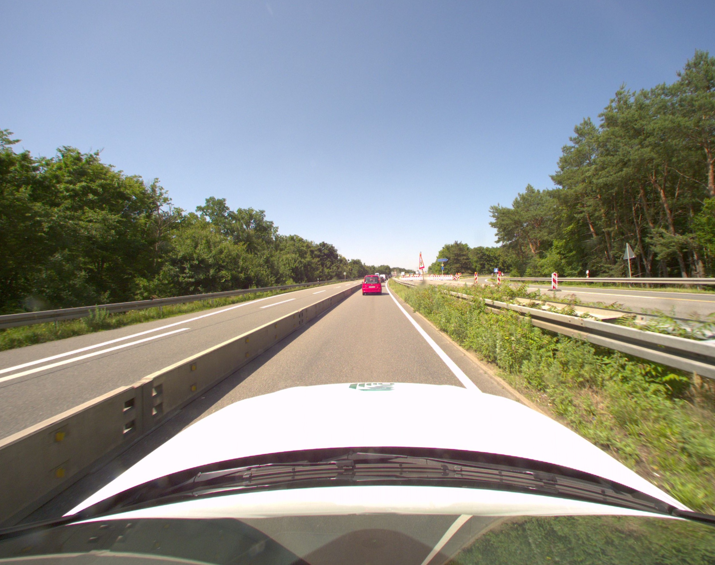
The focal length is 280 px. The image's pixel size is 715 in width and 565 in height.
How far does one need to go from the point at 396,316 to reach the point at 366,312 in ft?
5.69

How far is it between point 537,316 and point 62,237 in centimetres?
2457

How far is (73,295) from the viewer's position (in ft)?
46.9

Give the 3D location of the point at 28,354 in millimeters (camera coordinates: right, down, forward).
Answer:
(-6963, 1506, 6204)

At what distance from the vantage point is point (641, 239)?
22632 mm

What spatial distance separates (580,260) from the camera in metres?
31.7

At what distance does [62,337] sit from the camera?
8016 mm

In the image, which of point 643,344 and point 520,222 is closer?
point 643,344

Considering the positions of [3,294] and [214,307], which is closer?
[214,307]

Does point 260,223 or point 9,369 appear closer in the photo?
point 9,369

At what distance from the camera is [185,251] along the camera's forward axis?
822 inches

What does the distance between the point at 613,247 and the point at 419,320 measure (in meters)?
30.7

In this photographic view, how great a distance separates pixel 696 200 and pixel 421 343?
84.2ft

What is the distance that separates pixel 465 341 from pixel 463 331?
0.23 meters

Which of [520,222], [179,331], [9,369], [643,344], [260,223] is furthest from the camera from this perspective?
[260,223]

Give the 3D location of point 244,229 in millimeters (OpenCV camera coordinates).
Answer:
(-19822, -9260, 49511)

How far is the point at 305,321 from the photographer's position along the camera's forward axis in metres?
9.31

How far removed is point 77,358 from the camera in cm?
571

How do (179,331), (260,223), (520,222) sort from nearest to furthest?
(179,331) → (520,222) → (260,223)

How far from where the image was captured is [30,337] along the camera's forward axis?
24.4 feet

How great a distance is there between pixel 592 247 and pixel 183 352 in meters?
36.9

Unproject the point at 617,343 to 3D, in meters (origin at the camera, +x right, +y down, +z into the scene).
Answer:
(2.94, 0.68, 3.05)

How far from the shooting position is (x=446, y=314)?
7.30m
